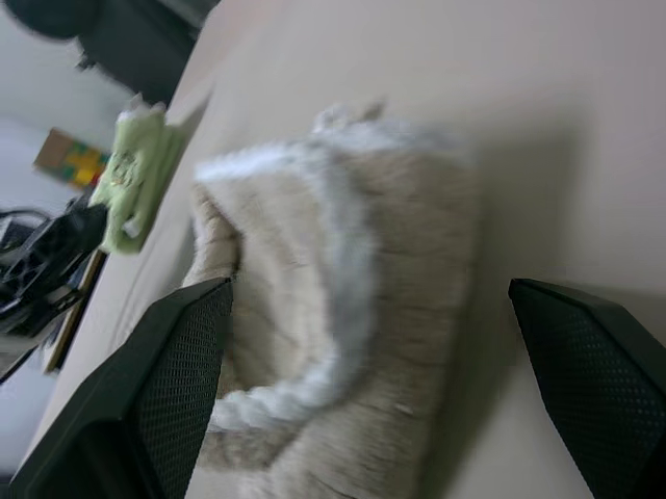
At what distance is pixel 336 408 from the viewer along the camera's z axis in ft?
0.292

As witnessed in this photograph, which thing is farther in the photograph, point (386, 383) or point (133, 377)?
point (386, 383)

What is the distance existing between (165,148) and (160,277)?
0.196 m

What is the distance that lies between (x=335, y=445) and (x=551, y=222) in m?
0.069

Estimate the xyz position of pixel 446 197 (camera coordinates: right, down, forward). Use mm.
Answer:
(27, -12, 94)

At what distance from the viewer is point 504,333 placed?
3.56 inches

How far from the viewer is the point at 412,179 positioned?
9.2 centimetres

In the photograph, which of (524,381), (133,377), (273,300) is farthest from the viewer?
(273,300)

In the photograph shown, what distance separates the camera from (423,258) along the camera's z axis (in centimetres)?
9.0

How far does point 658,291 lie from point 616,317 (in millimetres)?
19

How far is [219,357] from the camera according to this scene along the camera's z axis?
88 millimetres

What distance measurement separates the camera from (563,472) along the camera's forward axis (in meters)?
0.078

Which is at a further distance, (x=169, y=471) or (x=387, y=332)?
(x=387, y=332)

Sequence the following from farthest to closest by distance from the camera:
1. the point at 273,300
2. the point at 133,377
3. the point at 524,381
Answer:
the point at 273,300 > the point at 524,381 > the point at 133,377

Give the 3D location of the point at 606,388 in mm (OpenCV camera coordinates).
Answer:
(45, 23, 66)

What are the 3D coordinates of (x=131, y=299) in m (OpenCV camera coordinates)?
(-0.175, 0.045, 0.364)

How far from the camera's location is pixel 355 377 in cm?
8.7

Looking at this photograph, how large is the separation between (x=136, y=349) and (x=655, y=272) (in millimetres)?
97

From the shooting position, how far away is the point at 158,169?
444 millimetres

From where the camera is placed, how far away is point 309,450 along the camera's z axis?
0.090m

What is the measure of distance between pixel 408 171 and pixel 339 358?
0.144ft

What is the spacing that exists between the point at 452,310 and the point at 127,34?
3.260 ft

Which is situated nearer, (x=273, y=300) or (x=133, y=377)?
(x=133, y=377)
